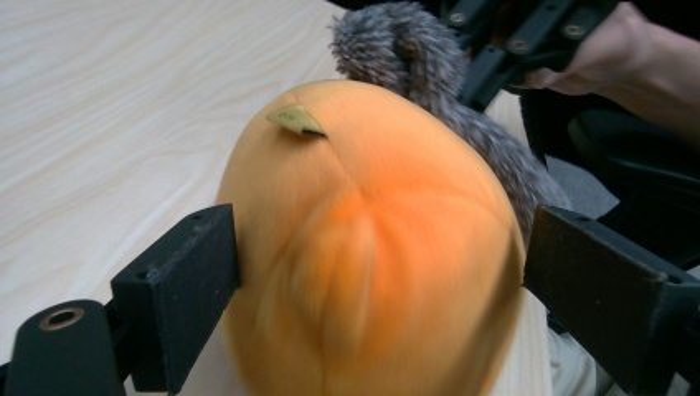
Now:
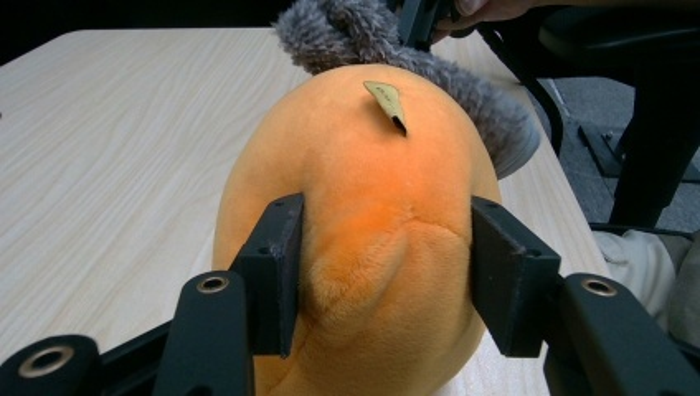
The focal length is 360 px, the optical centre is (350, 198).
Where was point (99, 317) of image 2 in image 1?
[2, 247]
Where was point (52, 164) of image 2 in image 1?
[16, 39]
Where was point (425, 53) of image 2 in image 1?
[478, 114]
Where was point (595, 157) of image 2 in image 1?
hidden
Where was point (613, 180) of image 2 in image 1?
hidden
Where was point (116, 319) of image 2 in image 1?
[22, 257]
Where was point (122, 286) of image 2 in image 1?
[47, 219]
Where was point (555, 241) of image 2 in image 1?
hidden
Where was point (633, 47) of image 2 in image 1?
[647, 175]
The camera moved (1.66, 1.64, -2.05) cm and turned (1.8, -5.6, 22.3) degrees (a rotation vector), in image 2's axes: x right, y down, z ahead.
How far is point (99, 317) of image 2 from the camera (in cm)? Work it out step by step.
Same point in image 1: (2, 247)
Lens distortion: small
Corrected for the turn = (2, 247) rotated by (-1.8, 5.6, -22.3) degrees = (103, 367)
Disparity in y = 367 − 317 = 50 px
Pixels from centre = 367 − 198 = 169 px
Depth = (focal length × move down − pixels from centre × move ahead) / disparity = (360 × 1.64 − 169 × (-2.05)) / 50 = (590.4 − (-346.45)) / 50 = 936.85 / 50 = 18.7 cm
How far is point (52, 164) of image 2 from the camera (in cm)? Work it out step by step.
Same point in image 1: (16, 39)
Lens distortion: small
Corrected for the turn = (16, 39) rotated by (-1.8, 5.6, -22.3) degrees = (49, 184)
Disparity in y = 184 − 164 = 20 px
Pixels from centre = 184 − 198 = -14 px
Depth = (focal length × move down − pixels from centre × move ahead) / disparity = (360 × 1.64 − (-14) × (-2.05)) / 20 = (590.4 − 28.7) / 20 = 561.7 / 20 = 28.1 cm
